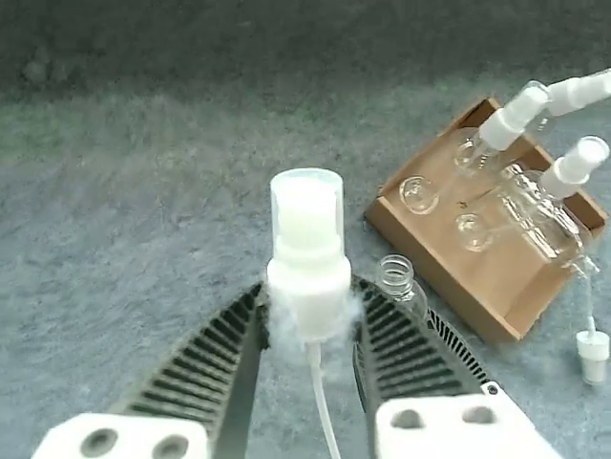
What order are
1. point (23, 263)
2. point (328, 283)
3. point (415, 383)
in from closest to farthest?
point (415, 383) < point (328, 283) < point (23, 263)

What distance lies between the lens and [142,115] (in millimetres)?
353

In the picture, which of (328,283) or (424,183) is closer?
(328,283)

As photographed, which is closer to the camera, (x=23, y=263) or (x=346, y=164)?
(x=23, y=263)

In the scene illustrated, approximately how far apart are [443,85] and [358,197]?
0.153 m

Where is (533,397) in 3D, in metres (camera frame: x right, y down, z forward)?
(0.184, 0.136, 0.350)

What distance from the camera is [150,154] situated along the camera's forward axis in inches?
13.59

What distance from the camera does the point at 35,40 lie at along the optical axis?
0.351 m

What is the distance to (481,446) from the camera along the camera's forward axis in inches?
2.74

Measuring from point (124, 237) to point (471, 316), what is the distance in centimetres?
27.4

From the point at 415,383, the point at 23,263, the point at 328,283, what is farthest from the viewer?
the point at 23,263

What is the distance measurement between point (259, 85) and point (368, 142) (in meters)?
0.109

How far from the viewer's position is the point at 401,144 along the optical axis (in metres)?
0.395

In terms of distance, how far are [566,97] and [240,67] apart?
10.13 inches

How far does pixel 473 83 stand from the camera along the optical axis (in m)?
0.432

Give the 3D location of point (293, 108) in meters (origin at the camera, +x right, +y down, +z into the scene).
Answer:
(-0.011, -0.107, 0.383)

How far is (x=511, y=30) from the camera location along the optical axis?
46.3 centimetres

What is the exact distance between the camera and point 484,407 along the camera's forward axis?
7.8 centimetres

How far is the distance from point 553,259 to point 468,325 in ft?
0.355

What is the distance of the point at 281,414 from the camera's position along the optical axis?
0.310 m

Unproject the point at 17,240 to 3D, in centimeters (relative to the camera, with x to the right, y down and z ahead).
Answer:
(-20.5, 0.8, 30.8)

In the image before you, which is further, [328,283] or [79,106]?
[79,106]

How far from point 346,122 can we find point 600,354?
0.285 meters
